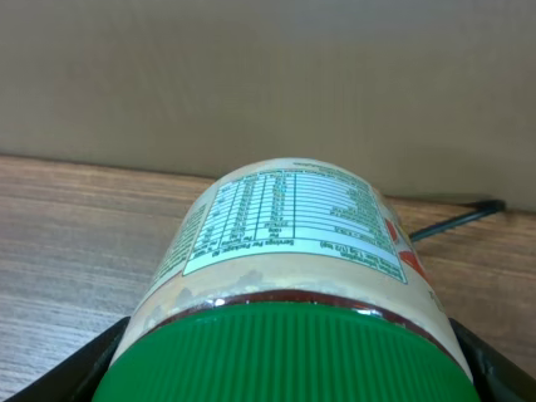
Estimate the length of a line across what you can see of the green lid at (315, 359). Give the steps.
Real size ≈ 5.4 cm
Edges: (119, 359), (450, 359)
Size in the image = 450 - 119 = 331 px
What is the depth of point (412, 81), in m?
0.179
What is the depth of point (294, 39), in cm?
17.3
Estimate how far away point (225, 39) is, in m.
0.180
